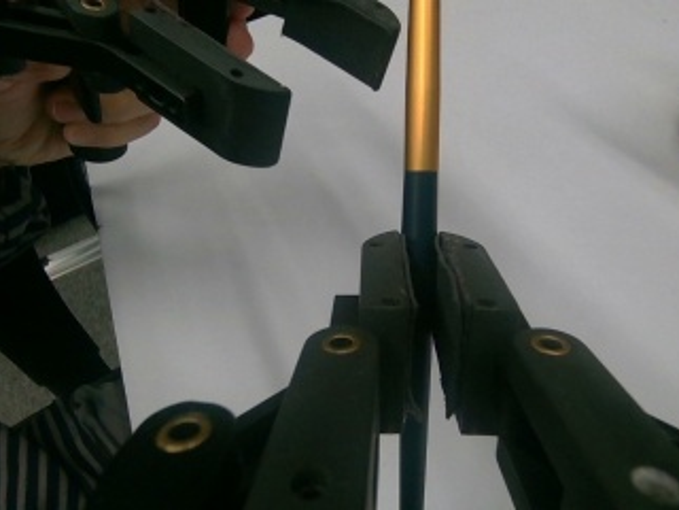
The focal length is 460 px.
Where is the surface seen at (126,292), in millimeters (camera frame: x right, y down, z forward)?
(-117, 21, 265)

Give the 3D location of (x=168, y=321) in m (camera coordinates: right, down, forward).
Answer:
(-0.087, 0.034, 0.245)

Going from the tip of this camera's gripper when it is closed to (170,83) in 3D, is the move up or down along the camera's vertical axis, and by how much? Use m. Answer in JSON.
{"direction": "up", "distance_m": 0.046}

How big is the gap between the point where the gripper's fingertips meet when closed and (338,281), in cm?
12.7

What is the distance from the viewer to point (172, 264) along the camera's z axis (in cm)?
26.9

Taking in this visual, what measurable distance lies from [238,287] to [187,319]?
30 millimetres

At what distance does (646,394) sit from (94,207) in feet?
1.088

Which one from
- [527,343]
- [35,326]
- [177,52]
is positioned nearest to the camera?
[527,343]

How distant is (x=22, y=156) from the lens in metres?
0.228

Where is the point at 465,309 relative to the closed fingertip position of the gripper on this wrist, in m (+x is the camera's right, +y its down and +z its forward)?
(0.002, 0.002, -0.039)

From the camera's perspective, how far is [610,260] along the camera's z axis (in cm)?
20.9

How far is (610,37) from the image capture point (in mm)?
323

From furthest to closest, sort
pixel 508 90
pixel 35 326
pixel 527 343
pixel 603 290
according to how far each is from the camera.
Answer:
pixel 35 326 > pixel 508 90 > pixel 603 290 > pixel 527 343

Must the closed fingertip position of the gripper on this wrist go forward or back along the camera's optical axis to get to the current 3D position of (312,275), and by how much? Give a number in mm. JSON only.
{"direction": "forward", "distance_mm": 132}

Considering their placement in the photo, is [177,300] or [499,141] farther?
[499,141]

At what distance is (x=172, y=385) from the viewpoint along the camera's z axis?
22.1 centimetres

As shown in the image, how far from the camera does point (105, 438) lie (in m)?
0.327

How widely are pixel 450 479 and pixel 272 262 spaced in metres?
0.141

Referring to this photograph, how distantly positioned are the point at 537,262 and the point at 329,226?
0.113 m

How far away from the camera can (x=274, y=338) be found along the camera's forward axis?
22.4cm

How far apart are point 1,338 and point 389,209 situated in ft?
1.231

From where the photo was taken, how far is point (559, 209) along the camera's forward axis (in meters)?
0.235

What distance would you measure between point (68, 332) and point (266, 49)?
0.317 metres

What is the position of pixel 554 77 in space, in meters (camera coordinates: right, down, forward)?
(0.149, -0.123, 0.307)

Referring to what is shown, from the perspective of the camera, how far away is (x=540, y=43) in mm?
336

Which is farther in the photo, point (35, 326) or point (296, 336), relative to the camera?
point (35, 326)
